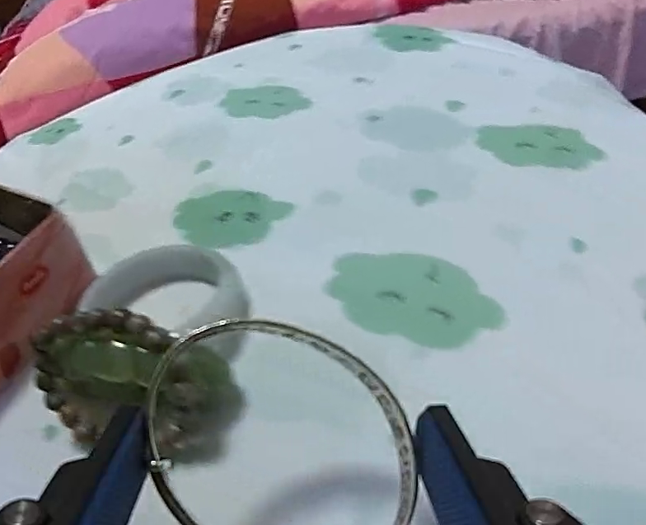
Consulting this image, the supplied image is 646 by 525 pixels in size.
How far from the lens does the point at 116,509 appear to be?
8.3cm

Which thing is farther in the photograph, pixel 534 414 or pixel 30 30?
pixel 30 30

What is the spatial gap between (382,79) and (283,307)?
0.20m

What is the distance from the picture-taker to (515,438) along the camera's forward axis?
144mm

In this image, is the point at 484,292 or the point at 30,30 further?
the point at 30,30

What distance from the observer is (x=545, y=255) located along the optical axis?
7.69 inches

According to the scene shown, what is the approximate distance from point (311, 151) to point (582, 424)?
7.92 inches

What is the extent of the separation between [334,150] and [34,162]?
241 millimetres

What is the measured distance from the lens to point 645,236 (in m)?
0.19

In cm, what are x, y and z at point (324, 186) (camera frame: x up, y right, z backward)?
(3.9, 0.1, -25.6)

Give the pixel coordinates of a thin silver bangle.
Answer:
(285, 452)

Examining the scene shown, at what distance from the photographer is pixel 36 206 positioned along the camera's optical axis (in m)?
0.22

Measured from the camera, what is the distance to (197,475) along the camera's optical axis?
0.506 ft

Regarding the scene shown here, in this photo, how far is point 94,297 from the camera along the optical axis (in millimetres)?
208

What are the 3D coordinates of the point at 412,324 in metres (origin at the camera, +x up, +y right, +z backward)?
(-0.023, 0.033, -0.186)

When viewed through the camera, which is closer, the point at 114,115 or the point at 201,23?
the point at 114,115

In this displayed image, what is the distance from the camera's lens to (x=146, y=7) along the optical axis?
0.79 meters

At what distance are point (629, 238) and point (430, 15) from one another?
2.699 feet
